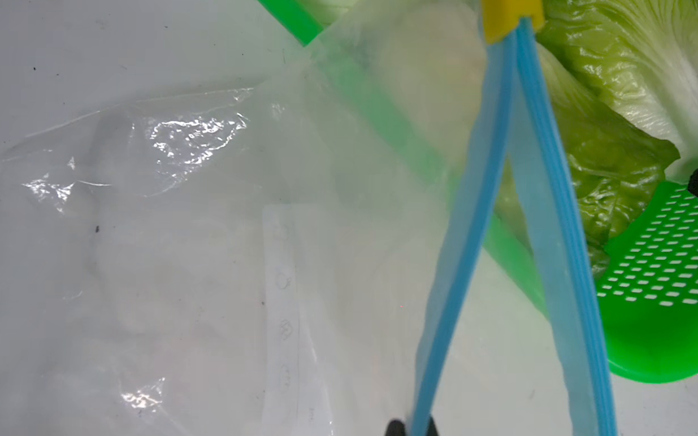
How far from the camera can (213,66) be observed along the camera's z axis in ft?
0.988

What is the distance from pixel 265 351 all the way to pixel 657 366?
226mm

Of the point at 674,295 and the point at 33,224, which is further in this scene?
the point at 33,224

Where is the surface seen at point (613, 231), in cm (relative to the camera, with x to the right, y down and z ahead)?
(14.1, 0.7, 18.4)

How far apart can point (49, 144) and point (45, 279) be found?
0.084 meters

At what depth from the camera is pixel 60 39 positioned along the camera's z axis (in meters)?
0.305

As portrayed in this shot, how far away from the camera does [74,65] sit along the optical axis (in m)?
0.300

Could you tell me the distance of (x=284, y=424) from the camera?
247 mm

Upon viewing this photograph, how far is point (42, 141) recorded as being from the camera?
0.287m

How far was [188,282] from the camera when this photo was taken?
26.7 centimetres

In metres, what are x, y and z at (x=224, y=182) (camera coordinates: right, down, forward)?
(-0.084, -0.023, 0.282)

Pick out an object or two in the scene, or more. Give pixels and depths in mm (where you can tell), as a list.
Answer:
- yellow slider [509, 0]
- zipper bag [146, 296]: 265 mm

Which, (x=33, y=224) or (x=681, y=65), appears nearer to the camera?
(x=681, y=65)

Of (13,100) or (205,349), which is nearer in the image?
(205,349)

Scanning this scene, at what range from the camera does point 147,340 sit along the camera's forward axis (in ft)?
0.850

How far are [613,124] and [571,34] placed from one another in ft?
0.232

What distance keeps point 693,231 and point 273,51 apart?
31.7cm

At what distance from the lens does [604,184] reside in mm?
178
